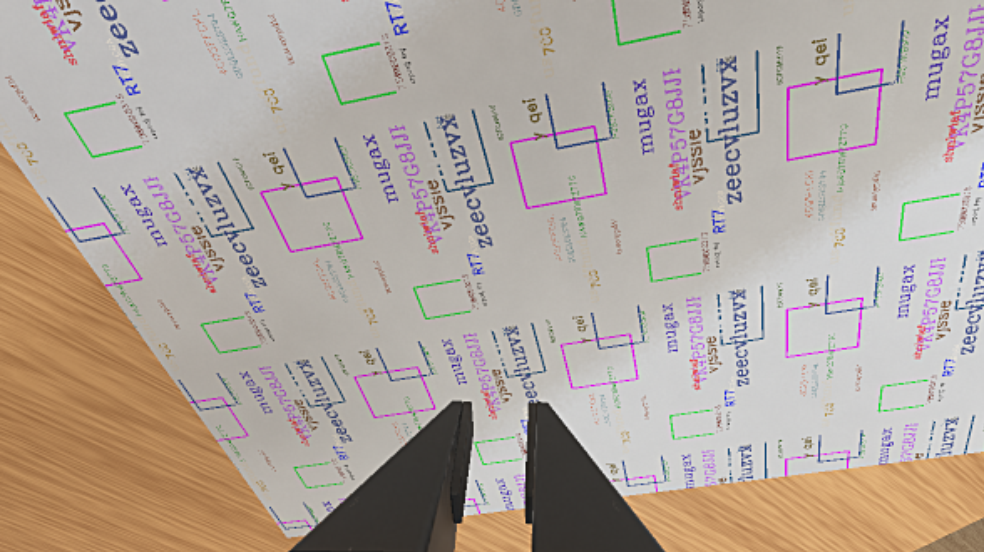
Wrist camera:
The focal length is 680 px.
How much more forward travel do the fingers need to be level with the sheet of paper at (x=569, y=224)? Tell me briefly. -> About 65 mm.
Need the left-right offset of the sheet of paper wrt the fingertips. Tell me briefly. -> Roughly 16 mm to the right.
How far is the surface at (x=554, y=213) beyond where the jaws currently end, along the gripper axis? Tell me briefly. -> Approx. 65 mm.
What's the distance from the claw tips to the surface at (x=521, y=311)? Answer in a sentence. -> The fingertips are 68 mm from the surface at (x=521, y=311).
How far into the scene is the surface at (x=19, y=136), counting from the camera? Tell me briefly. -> Approximately 178 mm.
